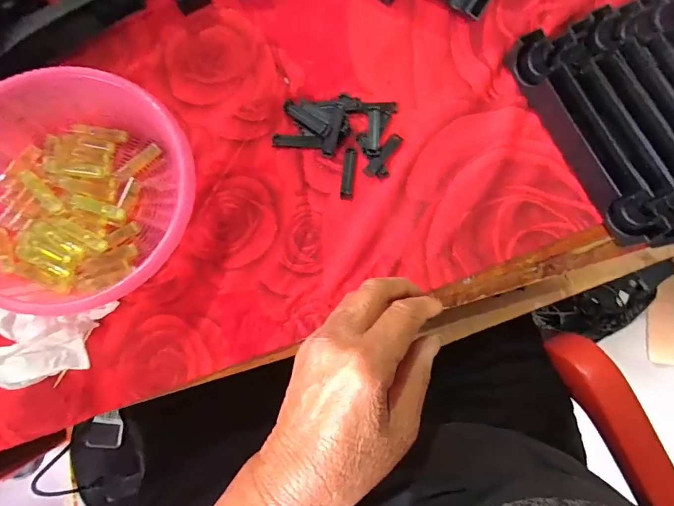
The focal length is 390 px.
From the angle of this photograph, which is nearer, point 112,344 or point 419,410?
point 419,410

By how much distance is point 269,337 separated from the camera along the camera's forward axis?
301mm

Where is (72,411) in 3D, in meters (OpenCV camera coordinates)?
(-0.189, 0.113, 0.277)

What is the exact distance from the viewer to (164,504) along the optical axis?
369 mm

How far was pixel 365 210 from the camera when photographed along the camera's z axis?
0.322 m

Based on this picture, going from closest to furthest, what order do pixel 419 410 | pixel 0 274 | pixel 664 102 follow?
pixel 419 410 < pixel 0 274 < pixel 664 102

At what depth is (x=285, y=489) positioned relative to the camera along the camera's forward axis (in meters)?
0.195

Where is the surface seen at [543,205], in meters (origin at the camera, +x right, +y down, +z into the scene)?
(0.178, -0.041, 0.333)

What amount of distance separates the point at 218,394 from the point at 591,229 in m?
0.405

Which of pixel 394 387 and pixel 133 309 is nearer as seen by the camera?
pixel 394 387

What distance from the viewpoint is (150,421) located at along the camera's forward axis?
1.245 ft

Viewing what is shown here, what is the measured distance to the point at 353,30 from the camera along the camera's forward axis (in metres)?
0.350

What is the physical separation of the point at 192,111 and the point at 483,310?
0.980 feet

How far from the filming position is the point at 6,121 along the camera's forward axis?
288mm

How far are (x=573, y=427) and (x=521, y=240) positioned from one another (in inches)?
7.84

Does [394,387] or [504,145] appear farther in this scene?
[504,145]

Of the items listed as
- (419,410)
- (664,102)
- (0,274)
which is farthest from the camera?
(664,102)

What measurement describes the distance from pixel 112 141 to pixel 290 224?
158mm

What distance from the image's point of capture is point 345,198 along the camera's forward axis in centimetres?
32.5

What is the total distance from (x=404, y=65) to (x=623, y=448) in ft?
1.229

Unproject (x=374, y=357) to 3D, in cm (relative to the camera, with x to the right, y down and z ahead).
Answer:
(1.9, 5.4, 19.9)

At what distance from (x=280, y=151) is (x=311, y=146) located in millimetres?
27

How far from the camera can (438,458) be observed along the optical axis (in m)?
0.248
